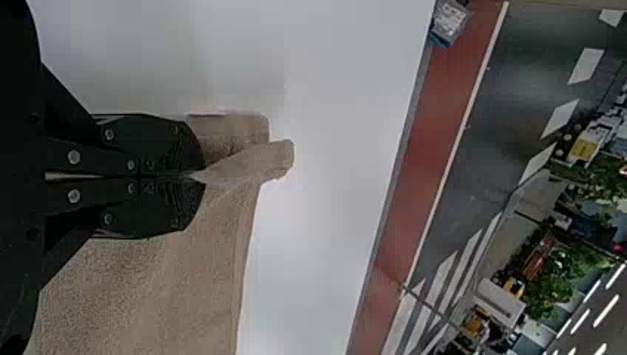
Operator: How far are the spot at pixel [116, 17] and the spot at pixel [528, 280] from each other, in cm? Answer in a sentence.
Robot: The vector from the spot at pixel [116, 17] to the spot at pixel [528, 280] has a length of 1119.2 centimeters.
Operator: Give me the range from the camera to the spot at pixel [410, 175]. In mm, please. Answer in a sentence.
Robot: The estimated depth of the spot at pixel [410, 175] from the camera is 2571 millimeters.
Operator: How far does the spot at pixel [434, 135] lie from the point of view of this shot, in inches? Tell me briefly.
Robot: The depth of the spot at pixel [434, 135] is 100.0 inches.
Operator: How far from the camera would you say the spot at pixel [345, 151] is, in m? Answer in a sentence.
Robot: The distance between the lens and the spot at pixel [345, 151] is 0.369 meters.
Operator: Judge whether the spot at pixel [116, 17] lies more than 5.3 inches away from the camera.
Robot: Yep
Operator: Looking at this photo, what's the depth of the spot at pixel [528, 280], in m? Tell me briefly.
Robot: The spot at pixel [528, 280] sits 8.983 meters from the camera.
